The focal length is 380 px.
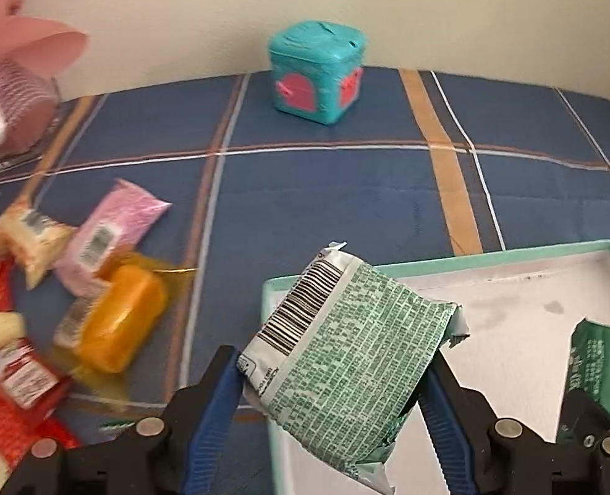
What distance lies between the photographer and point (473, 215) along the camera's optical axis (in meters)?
0.29

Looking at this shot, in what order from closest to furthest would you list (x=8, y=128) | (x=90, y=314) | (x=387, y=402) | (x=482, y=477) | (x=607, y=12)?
(x=482, y=477) → (x=387, y=402) → (x=90, y=314) → (x=8, y=128) → (x=607, y=12)

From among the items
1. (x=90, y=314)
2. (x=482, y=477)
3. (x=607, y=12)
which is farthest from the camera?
(x=607, y=12)

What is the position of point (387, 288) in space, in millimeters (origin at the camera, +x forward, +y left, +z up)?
(118, -26, -13)

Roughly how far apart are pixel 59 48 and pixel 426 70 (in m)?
0.42

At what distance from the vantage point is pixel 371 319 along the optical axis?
0.11 metres

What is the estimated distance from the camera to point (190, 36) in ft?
1.31

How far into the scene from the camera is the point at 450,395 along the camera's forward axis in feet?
0.28

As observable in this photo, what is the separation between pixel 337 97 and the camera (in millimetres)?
348

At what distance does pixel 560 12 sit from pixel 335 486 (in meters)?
0.57

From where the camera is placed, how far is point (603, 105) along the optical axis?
0.42 metres

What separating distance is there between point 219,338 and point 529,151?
1.143ft

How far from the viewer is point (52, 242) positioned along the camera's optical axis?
268 millimetres

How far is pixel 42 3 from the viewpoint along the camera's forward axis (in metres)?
0.32

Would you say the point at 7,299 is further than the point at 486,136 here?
No

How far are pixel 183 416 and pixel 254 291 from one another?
183 millimetres

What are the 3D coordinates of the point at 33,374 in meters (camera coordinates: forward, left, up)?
(0.198, 0.186, -0.085)

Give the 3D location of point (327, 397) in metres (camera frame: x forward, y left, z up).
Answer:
(0.104, -0.006, -0.043)

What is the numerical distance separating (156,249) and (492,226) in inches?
10.78

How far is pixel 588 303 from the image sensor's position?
0.785ft

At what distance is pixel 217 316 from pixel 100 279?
0.09 m

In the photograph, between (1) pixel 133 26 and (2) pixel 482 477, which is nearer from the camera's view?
(2) pixel 482 477

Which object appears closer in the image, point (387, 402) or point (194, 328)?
point (387, 402)
